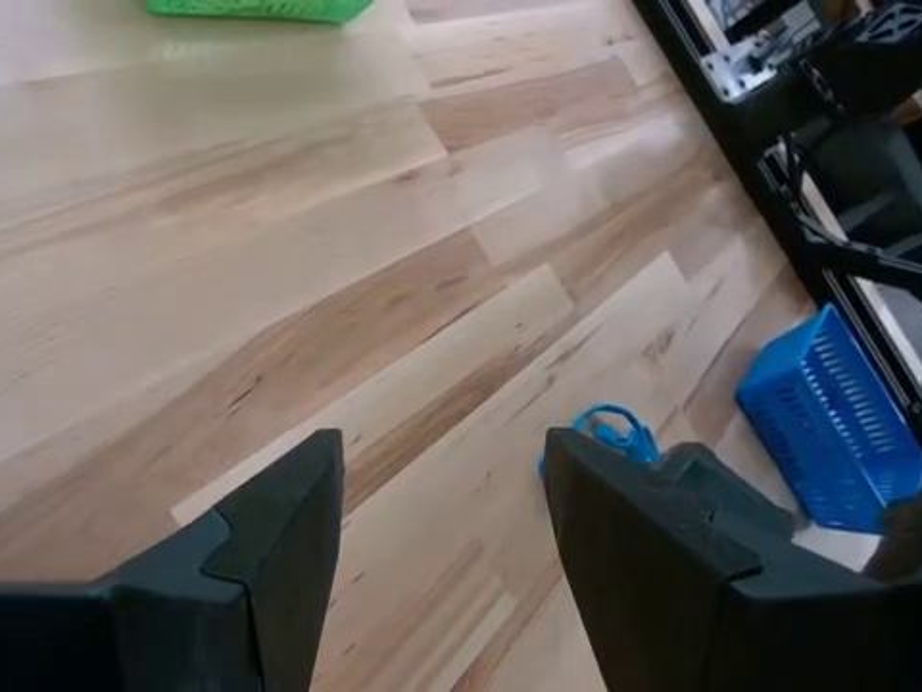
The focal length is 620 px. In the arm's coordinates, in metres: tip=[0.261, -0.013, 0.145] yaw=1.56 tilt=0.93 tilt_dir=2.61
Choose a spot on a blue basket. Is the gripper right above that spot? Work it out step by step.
Blue basket: pixel (828, 423)
Where the gripper would land: (189, 547)
Error right in the picture ≈ 0.417 m
Error up in the picture ≈ 0.101 m
Picture right, in the arm's axes = (cos(yaw), sin(yaw)) = (cos(1.56), sin(1.56)) = (0.011, 1.000)
Picture up, in the arm's axes = (-sin(yaw), cos(yaw)) = (-1.000, 0.011)
Move = error right × picture right + error up × picture up = 0.417 × (0.011, 1.000) + 0.101 × (-1.000, 0.011) = (-0.096, 0.418) m
Goal = tip + move = (0.261, -0.013) + (-0.096, 0.418) = (0.165, 0.405) m
Distance to move = √((-0.096)² + 0.418²) = 0.429 m
Lined up (within 0.02 m)? 0.429 ≥ 0.02, so no
